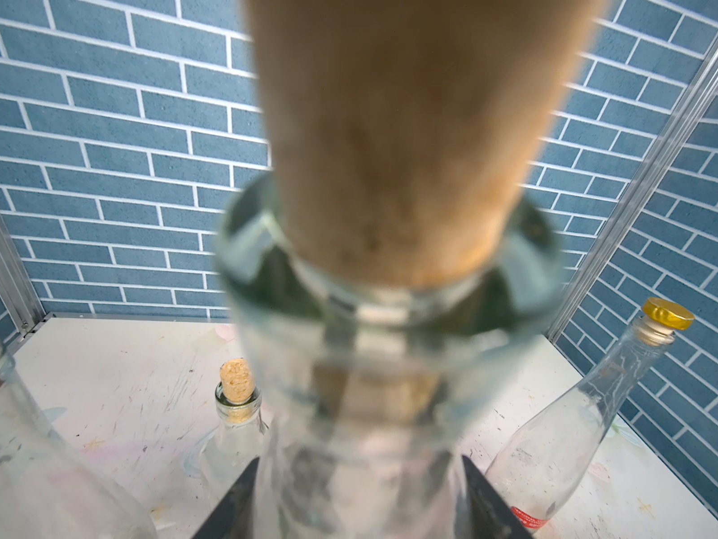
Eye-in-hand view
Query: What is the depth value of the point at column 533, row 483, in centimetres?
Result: around 30.5 cm
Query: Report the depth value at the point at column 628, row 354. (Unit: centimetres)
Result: around 24.4 cm
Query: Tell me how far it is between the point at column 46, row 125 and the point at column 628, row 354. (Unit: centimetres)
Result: around 76.7 cm
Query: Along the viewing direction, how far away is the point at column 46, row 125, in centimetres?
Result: around 46.2 cm
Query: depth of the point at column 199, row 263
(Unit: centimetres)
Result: around 59.0 cm
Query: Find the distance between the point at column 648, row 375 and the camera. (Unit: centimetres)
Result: around 59.8 cm
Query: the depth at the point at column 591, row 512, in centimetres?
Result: around 43.0 cm
